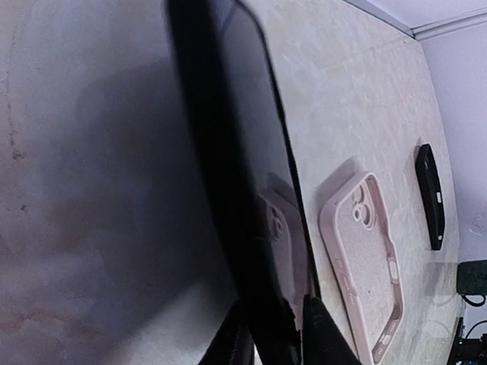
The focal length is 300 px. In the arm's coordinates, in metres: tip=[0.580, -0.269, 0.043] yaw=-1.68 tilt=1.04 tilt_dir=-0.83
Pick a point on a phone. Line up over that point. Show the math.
Phone: at (237, 177)
Where the gripper would land: (220, 297)
Gap right in the picture ~ -0.028 m, after correcting for the viewing angle (in raw pixels, the point is right of the landing spot)
Gap up in the picture ~ 0.041 m
Picture right, in the arm's axes = (cos(yaw), sin(yaw)) = (cos(-1.68), sin(-1.68)) = (-0.109, -0.994)
Picture up, in the arm's axes = (-sin(yaw), cos(yaw)) = (0.994, -0.109)
Move = gap right * picture right + gap up * picture up = -0.028 * (-0.109, -0.994) + 0.041 * (0.994, -0.109) = (0.044, 0.023) m
New position = tip + move = (0.580, -0.269) + (0.044, 0.023) = (0.624, -0.246) m
Distance to move = sqrt(0.044**2 + 0.023**2) = 0.050 m
Lined up to begin with (within 0.02 m)? 0.050 >= 0.02, so no
